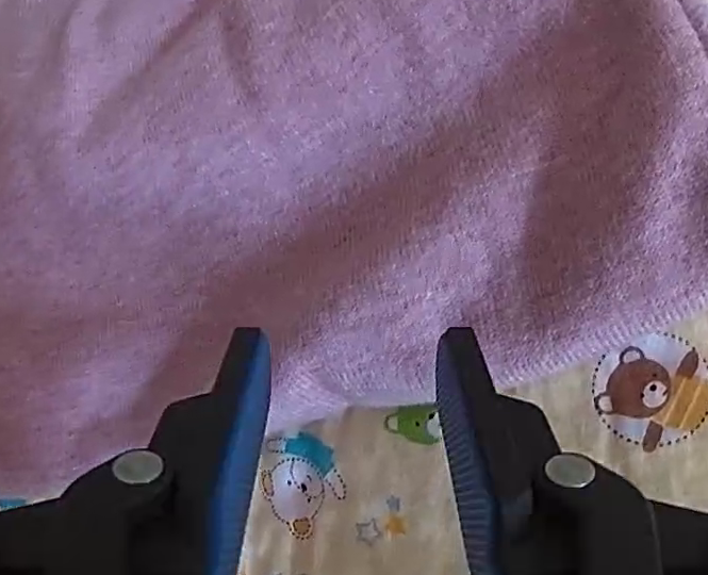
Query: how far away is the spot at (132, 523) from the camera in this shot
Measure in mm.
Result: 75 millimetres or so.
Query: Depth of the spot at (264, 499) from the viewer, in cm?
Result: The spot at (264, 499) sits about 20.8 centimetres away.
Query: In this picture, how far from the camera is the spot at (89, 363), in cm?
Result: 21.7 centimetres.
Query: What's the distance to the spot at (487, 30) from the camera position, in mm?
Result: Somewhere near 170 millimetres.
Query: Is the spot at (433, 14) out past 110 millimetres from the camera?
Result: Yes.
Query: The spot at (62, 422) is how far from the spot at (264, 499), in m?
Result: My estimate is 0.077 metres.
